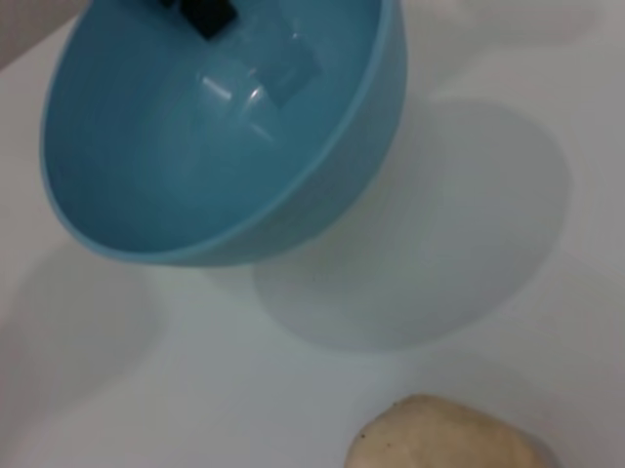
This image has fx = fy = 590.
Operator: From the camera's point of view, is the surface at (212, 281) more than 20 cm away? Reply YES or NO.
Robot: YES
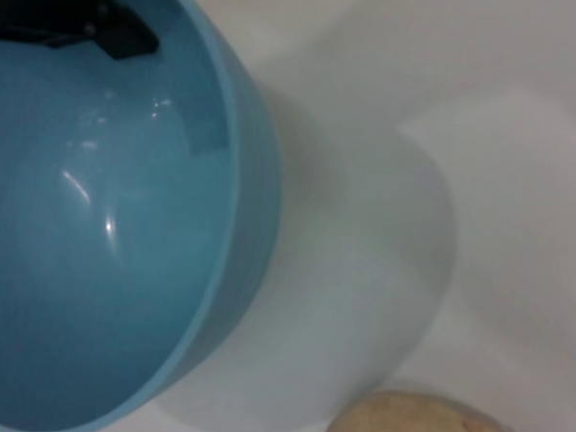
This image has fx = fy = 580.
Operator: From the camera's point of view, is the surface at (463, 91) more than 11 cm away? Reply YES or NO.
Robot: YES
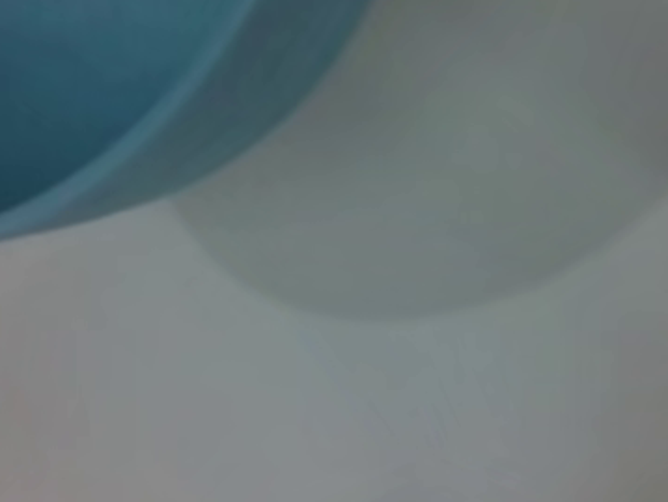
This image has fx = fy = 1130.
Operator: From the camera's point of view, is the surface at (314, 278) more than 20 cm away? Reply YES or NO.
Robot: YES
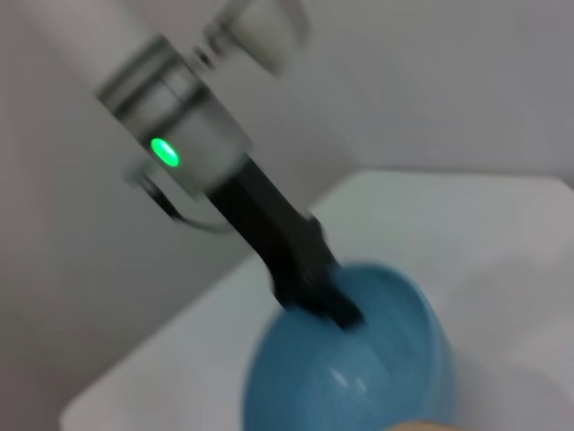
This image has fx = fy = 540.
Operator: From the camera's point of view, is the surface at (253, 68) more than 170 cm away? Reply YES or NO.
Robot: NO
